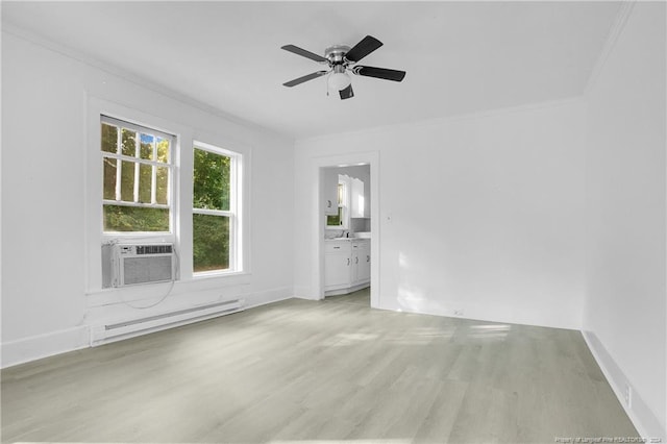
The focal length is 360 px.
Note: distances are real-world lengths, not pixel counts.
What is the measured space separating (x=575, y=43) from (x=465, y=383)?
9.30 ft

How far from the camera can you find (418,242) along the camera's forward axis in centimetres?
506

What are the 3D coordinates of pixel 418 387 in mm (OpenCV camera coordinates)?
(608, 1183, 2594)

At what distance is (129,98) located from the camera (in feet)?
12.2

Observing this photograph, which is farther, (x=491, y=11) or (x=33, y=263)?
(x=33, y=263)

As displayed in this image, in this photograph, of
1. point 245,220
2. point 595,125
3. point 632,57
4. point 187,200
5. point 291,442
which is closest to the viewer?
point 291,442

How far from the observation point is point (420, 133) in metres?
5.08

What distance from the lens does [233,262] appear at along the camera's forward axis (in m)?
5.13

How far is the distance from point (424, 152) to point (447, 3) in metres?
2.70

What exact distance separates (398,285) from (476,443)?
330 centimetres

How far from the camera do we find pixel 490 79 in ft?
12.1

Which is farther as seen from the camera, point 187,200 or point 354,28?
point 187,200

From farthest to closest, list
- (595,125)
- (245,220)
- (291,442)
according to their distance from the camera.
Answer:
(245,220) → (595,125) → (291,442)

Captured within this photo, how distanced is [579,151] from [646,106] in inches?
88.8

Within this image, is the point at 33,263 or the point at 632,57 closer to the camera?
the point at 632,57

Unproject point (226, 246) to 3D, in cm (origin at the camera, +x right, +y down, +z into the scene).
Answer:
(-150, 34, 508)

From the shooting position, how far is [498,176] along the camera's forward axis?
4566 millimetres

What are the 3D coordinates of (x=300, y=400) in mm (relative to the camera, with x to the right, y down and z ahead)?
(-214, 1166, 2363)

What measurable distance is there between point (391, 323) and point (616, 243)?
8.07 feet

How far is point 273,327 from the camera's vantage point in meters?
4.16

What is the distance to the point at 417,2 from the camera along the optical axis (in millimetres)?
2439

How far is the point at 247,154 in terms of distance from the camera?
17.2 feet

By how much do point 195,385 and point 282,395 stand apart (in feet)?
2.18
